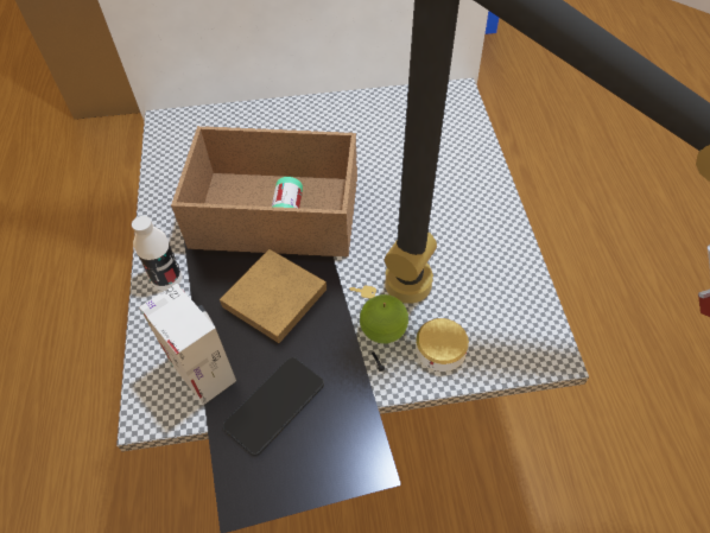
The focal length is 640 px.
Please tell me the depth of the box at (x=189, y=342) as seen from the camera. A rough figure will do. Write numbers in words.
eighty-eight centimetres

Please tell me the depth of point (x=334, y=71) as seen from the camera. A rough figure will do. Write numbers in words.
one hundred forty-one centimetres

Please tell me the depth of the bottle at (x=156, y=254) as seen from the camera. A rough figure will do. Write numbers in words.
one hundred six centimetres

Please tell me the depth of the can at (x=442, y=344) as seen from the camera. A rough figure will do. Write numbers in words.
one hundred two centimetres

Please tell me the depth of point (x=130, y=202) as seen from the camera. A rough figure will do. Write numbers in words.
two hundred seventeen centimetres

